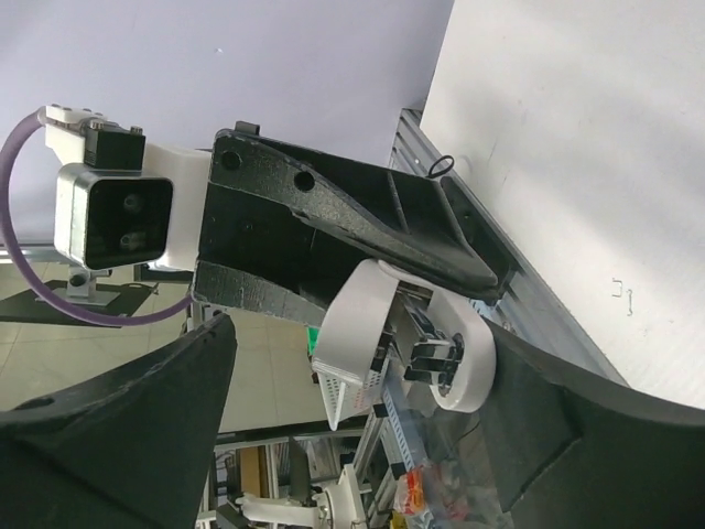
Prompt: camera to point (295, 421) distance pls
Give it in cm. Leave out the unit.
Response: 270.1

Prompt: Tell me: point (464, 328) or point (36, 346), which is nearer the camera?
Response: point (464, 328)

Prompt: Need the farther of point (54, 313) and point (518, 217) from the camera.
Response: point (54, 313)

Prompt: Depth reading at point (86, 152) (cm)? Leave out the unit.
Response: 17.7

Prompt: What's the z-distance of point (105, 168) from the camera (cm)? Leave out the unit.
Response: 17.9

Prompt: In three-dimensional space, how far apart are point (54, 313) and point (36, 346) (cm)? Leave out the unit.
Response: 252.5

